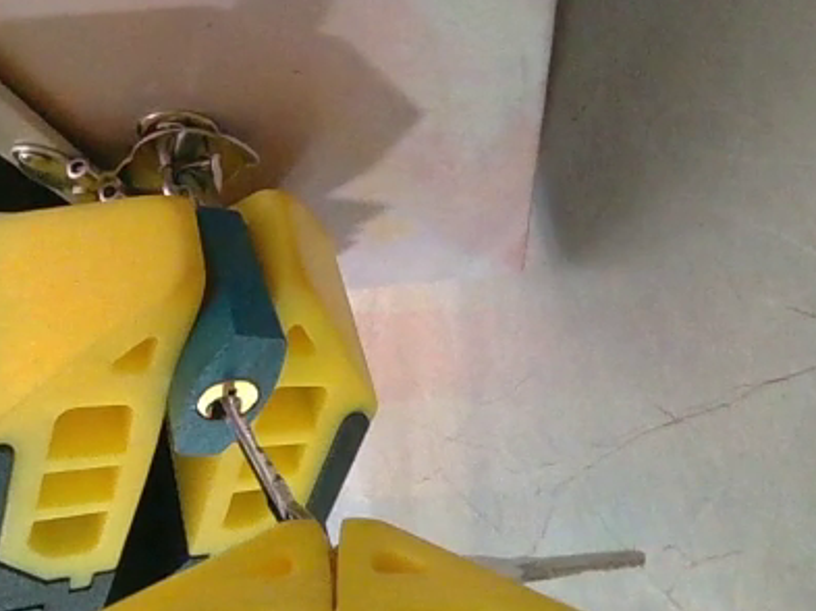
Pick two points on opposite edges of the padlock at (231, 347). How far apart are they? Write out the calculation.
Actual size ≈ 3.1 cm
Edges: (215, 455), (248, 235)
Size in the image = √((248 - 215)² + (455 - 235)²) = 222 px
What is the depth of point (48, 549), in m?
0.120
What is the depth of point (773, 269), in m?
0.147
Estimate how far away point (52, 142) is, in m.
0.115
